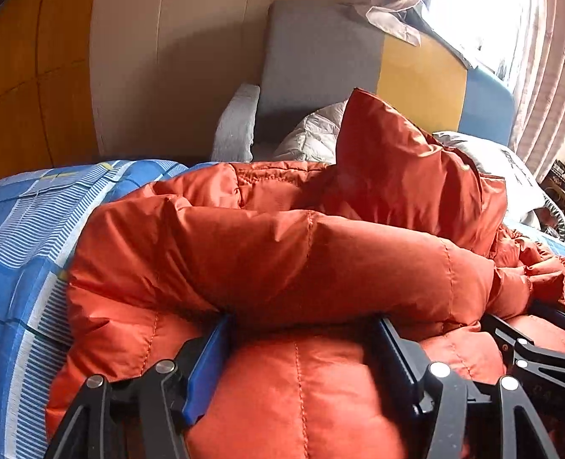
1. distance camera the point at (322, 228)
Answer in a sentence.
From where the picture was taken, the point at (322, 228) is about 103 millimetres away.
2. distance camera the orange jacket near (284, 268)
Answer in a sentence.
From where the picture was taken, the orange jacket near (284, 268) is about 99 millimetres away.
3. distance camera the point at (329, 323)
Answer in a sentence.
From where the picture was taken, the point at (329, 323) is about 103 millimetres away.
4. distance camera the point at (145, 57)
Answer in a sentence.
From where the picture was taken, the point at (145, 57) is about 909 millimetres away.
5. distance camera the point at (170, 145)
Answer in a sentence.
From where the picture was taken, the point at (170, 145) is about 1203 millimetres away.
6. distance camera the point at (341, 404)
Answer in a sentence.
From where the picture was taken, the point at (341, 404) is about 68 millimetres away.
